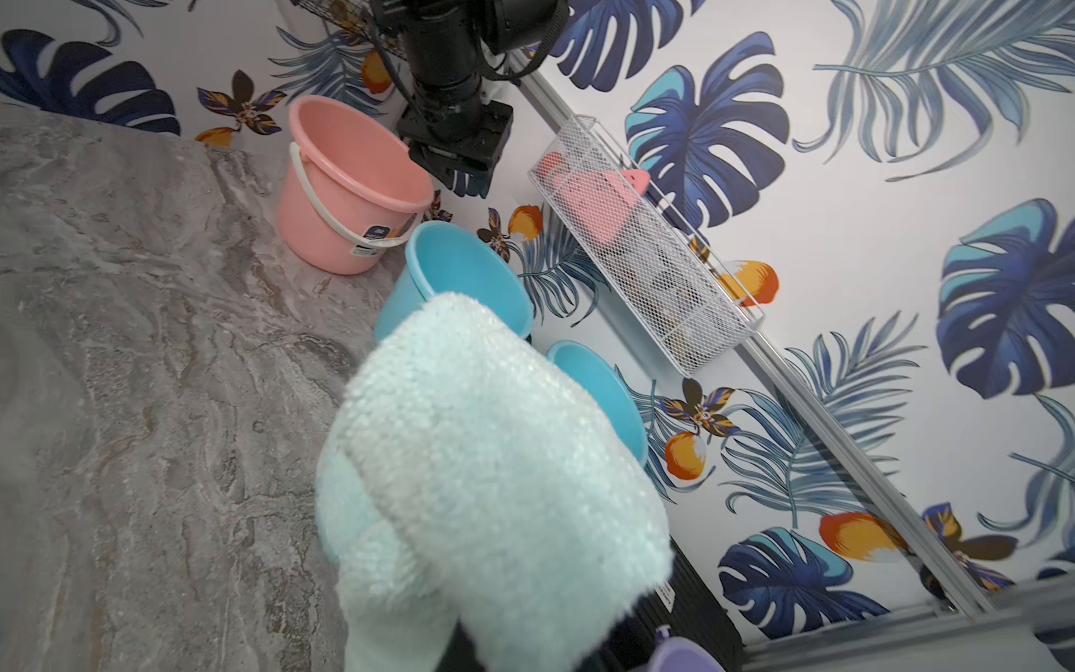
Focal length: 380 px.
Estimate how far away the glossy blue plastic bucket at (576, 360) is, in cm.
59.9
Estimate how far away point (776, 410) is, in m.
0.578
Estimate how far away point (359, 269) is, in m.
0.658
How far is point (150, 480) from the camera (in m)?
0.347
